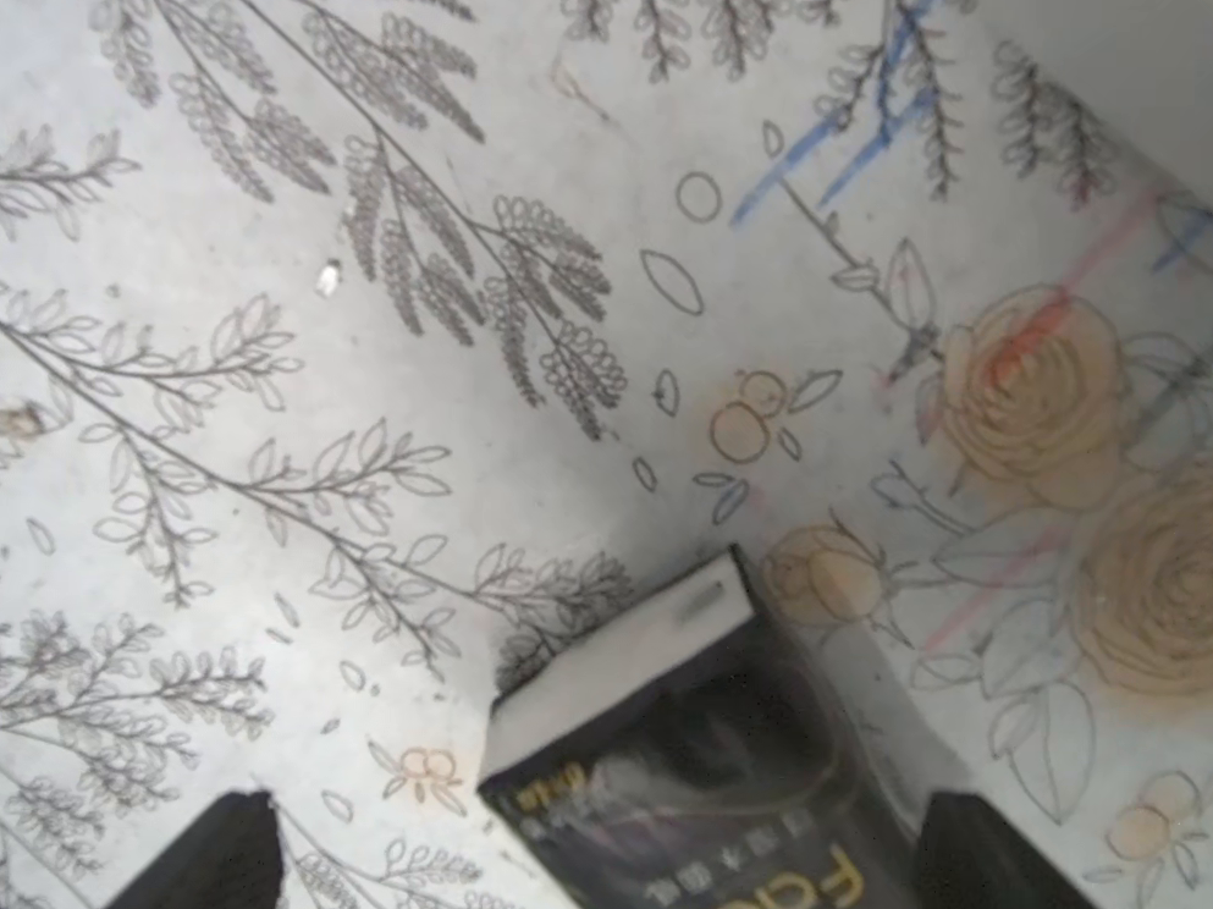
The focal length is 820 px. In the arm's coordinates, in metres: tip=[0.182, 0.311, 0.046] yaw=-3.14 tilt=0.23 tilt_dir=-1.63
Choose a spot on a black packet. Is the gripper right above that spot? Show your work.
Black packet: at (716, 830)
Going straight down, the gripper lands at: (600, 758)
Gap right in the picture ≈ 0.016 m
Gap up in the picture ≈ -0.009 m
Picture right, in the arm's axes = (cos(yaw), sin(yaw)) = (cos(-3.14), sin(-3.14)) = (-1.000, -0.002)
Picture up, in the arm's axes = (-sin(yaw), cos(yaw)) = (0.002, -1.000)
Move = gap right * picture right + gap up * picture up = 0.016 * (-1.000, -0.002) + (-0.009) * (0.002, -1.000) = (-0.016, 0.009) m
Target = tip + move = (0.182, 0.311) + (-0.016, 0.009) = (0.166, 0.320) m
Length of the move = sqrt((-0.016)^2 + 0.009^2) = 0.018 m
Lined up (within 0.02 m)? 0.018 < 0.02, so yes
